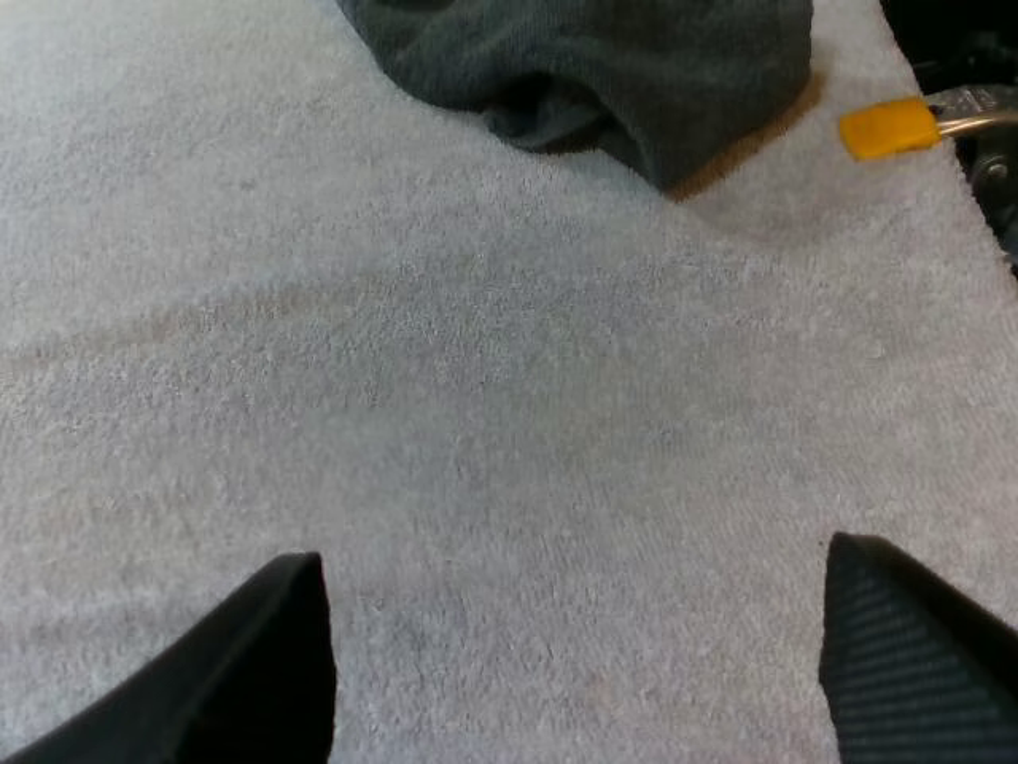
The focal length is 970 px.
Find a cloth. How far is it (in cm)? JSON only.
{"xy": [659, 83], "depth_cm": 38.3}
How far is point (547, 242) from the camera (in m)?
0.39
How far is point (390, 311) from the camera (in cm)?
38.6
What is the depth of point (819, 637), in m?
0.27
